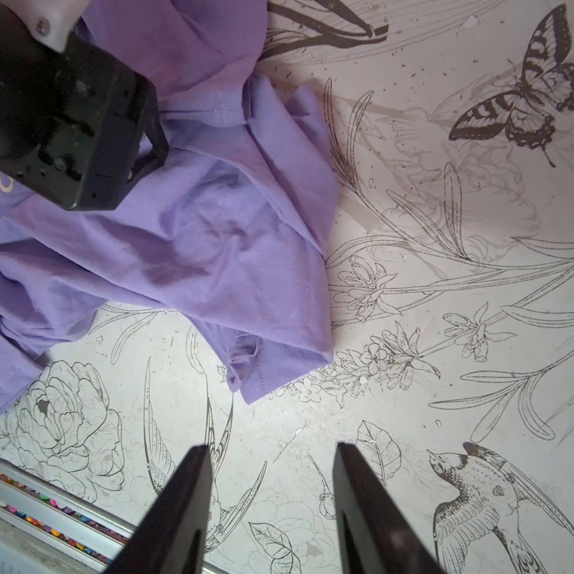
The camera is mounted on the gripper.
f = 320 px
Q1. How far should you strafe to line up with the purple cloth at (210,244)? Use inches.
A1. 1.8 in left, roughly.

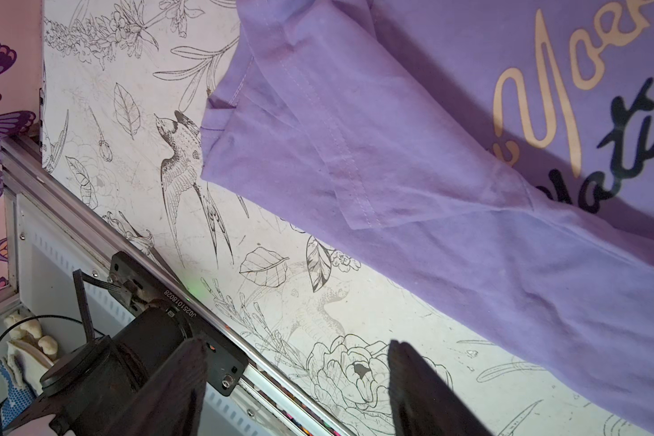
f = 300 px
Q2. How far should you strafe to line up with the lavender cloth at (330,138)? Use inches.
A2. 0.9 in right, roughly.

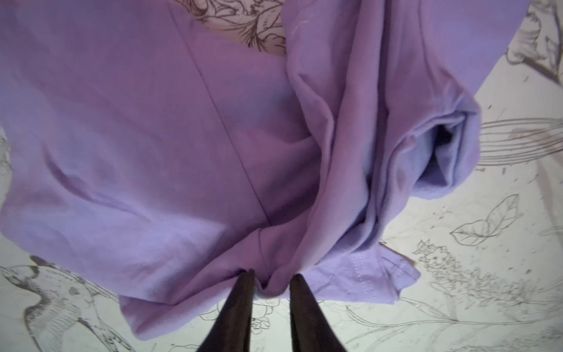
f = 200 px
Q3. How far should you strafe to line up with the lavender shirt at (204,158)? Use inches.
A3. 1.5 in left, roughly.

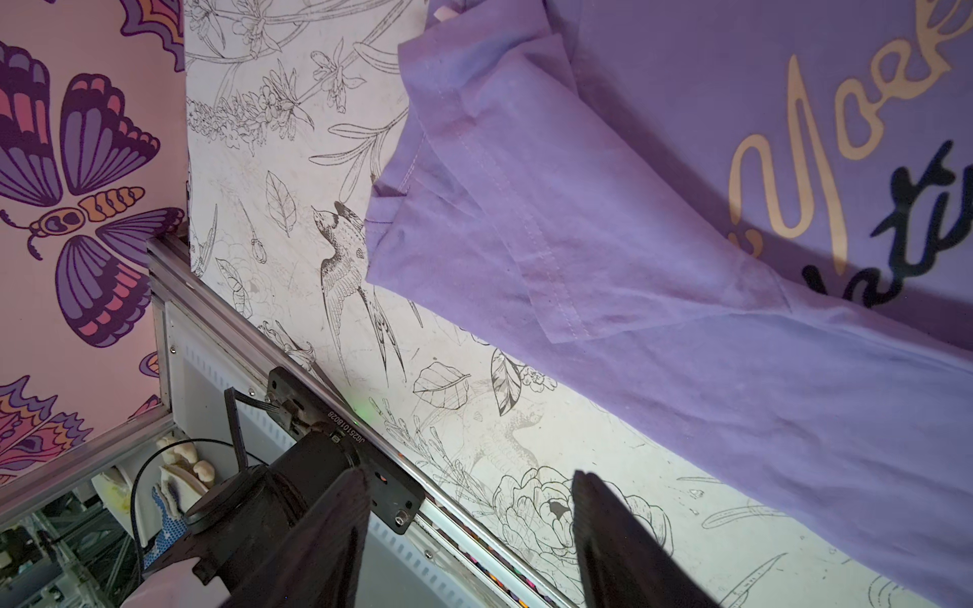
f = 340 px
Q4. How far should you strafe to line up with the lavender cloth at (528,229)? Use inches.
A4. 1.3 in right, roughly.

